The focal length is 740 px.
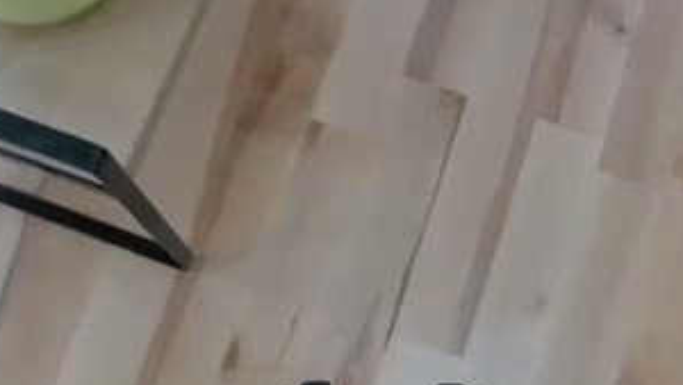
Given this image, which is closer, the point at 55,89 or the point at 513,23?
the point at 55,89

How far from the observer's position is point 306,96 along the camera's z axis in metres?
0.469

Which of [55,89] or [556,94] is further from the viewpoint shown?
[556,94]

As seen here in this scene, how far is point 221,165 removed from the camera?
45.5 centimetres

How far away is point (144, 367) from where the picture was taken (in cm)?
41.8

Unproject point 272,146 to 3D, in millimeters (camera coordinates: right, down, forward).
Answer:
(-43, -27, 459)

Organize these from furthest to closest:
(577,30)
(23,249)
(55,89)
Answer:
(577,30)
(23,249)
(55,89)

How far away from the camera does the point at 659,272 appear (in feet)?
1.444

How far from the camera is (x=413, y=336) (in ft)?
1.400

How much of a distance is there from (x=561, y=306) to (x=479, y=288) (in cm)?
4.9

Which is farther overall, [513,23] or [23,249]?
[513,23]

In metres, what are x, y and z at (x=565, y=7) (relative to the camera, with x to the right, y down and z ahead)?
(0.141, -0.115, 0.489)

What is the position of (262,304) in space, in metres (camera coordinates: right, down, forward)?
(-0.047, 0.066, 0.431)

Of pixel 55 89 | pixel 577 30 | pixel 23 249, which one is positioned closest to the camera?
pixel 55 89

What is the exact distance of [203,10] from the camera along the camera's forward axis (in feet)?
1.072

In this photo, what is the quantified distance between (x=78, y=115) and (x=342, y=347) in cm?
20.2

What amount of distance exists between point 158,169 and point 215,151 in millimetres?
36

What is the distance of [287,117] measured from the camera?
46.5 cm

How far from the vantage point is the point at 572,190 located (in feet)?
1.489

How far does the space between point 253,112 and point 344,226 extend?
92 mm

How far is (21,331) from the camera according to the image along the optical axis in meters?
0.423

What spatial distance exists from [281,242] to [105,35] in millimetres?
171

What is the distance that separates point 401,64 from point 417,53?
0.041 feet
